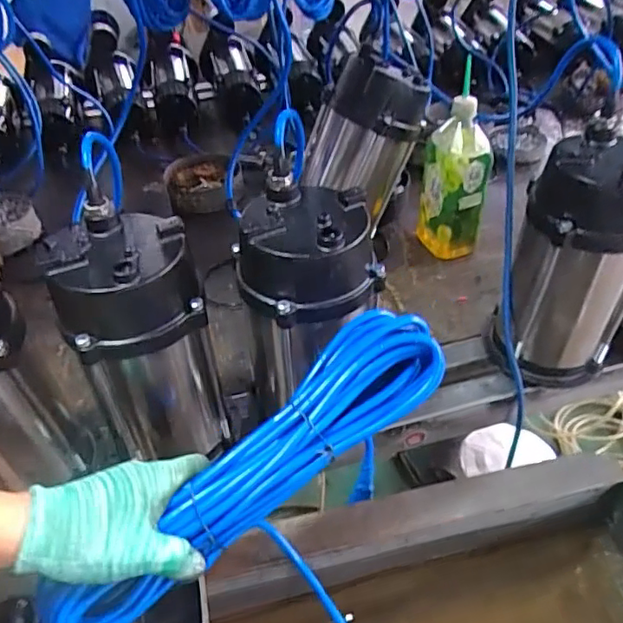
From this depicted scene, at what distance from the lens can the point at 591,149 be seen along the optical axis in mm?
540

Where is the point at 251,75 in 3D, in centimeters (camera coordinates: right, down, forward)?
(-12.0, -47.2, 118.0)

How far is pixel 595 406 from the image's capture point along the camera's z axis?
1465mm

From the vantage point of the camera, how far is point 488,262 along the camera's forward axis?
0.829m

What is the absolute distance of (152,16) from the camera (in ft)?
2.116

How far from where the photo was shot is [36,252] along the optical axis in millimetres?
940

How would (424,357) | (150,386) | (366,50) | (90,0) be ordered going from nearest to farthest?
1. (424,357)
2. (150,386)
3. (366,50)
4. (90,0)

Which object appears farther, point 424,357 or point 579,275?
point 579,275

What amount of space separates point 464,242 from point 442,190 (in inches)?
3.67

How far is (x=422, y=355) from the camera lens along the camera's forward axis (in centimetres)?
46.2

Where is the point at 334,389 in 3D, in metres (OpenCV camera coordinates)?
(0.018, 0.062, 0.447)

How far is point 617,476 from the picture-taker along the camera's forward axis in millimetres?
568

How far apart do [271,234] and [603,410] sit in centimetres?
129.3

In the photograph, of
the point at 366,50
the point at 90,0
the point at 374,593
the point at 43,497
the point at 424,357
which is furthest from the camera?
the point at 90,0

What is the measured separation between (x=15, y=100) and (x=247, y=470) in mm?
1166

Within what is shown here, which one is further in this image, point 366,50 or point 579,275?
point 366,50

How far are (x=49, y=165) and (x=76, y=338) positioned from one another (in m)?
0.840

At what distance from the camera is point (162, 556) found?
1.284ft

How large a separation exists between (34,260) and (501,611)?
848 millimetres

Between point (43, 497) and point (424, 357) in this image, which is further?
point (424, 357)

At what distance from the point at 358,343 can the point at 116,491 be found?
0.699ft

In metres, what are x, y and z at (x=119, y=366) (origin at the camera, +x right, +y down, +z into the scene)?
(-0.170, 0.050, 0.506)

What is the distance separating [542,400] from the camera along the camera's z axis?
0.674 m
